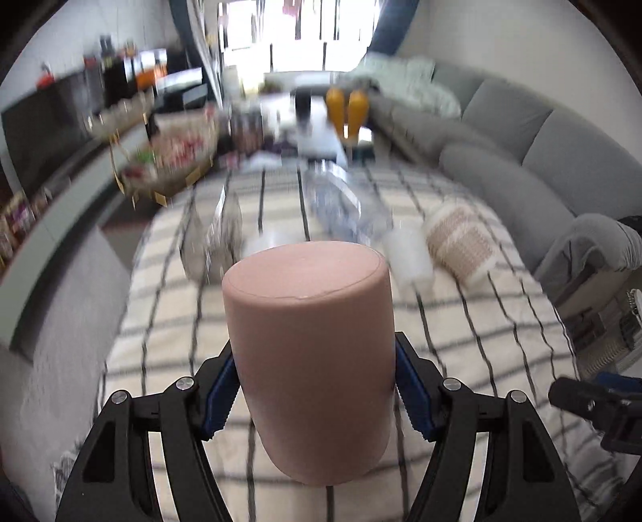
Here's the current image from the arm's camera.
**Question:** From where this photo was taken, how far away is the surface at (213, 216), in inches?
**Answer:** 8.8 inches

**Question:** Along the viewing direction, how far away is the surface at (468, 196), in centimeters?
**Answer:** 38.2 centimeters

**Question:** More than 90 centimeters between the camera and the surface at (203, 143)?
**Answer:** no

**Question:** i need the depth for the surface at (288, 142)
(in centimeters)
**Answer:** 69.5 centimeters

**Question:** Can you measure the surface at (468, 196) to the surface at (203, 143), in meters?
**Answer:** 0.624 meters

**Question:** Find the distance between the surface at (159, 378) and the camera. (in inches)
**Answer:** 6.9 inches

